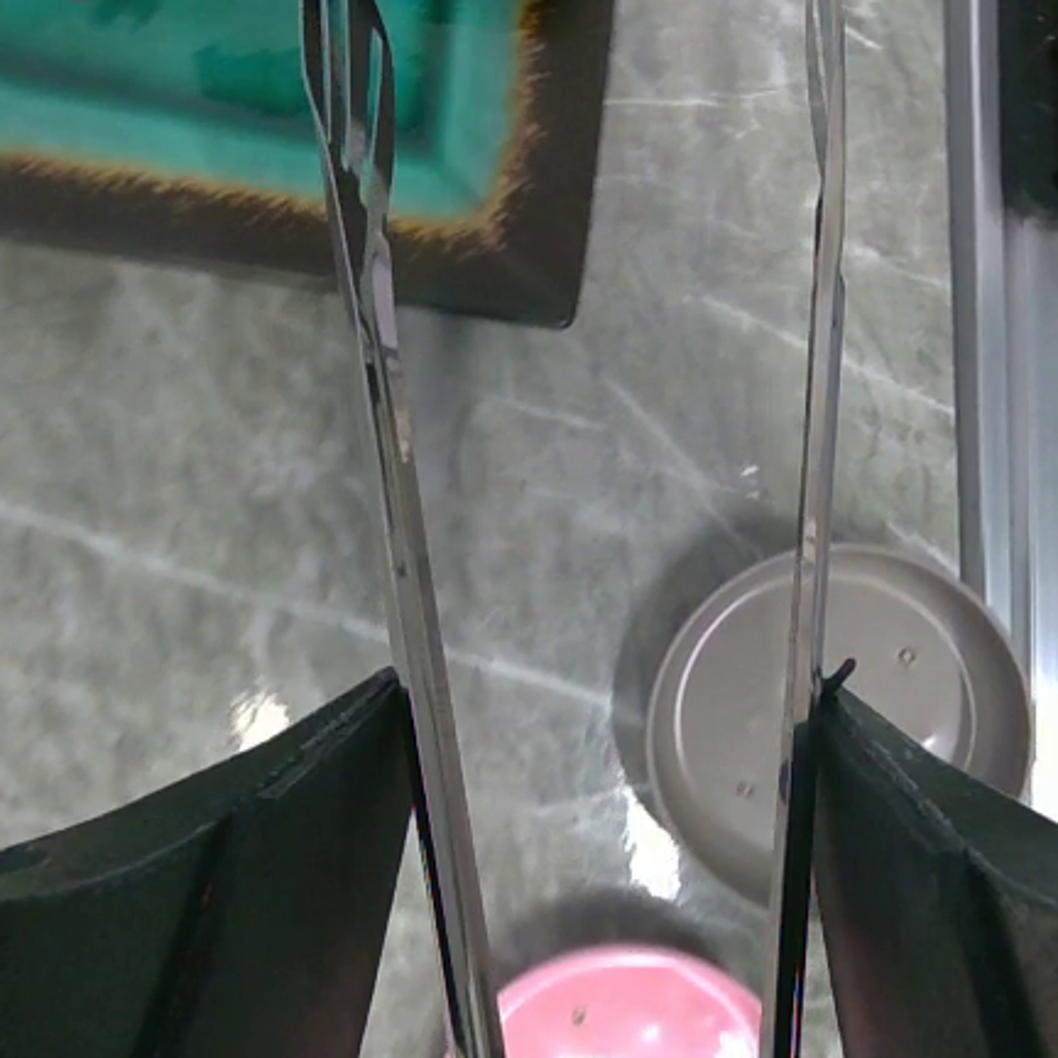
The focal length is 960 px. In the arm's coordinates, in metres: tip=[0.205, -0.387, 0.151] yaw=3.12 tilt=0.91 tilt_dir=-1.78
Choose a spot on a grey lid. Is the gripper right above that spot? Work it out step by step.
Grey lid: pixel (936, 672)
Where the gripper would land: (519, 644)
Gap right in the picture ≈ 0.127 m
Gap up in the picture ≈ -0.008 m
Picture right, in the arm's axes = (cos(yaw), sin(yaw)) = (cos(3.12), sin(3.12)) = (-1.000, 0.022)
Picture up, in the arm's axes = (-sin(yaw), cos(yaw)) = (-0.022, -1.000)
Move = gap right · picture right + gap up · picture up = 0.127 · (-1.000, 0.022) + (-0.008) · (-0.022, -1.000) = (-0.127, 0.011) m
Target = tip + move = (0.205, -0.387) + (-0.127, 0.011) = (0.078, -0.376) m
Length of the move = √((-0.127)² + 0.011²) = 0.127 m
Lined up (within 0.02 m)? 0.127 ≥ 0.02, so no
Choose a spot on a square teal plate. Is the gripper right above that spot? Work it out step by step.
Square teal plate: pixel (131, 121)
Where the gripper would land: (519, 644)
Gap right in the picture ≈ -0.103 m
Gap up in the picture ≈ 0.133 m
Picture right, in the arm's axes = (cos(yaw), sin(yaw)) = (cos(3.12), sin(3.12)) = (-1.000, 0.022)
Picture up, in the arm's axes = (-sin(yaw), cos(yaw)) = (-0.022, -1.000)
Move = gap right · picture right + gap up · picture up = -0.103 · (-1.000, 0.022) + 0.133 · (-0.022, -1.000) = (0.100, -0.135) m
Target = tip + move = (0.205, -0.387) + (0.100, -0.135) = (0.305, -0.522) m
Length of the move = √(0.100² + (-0.135)²) = 0.168 m
Lined up (within 0.02 m)? 0.168 ≥ 0.02, so no
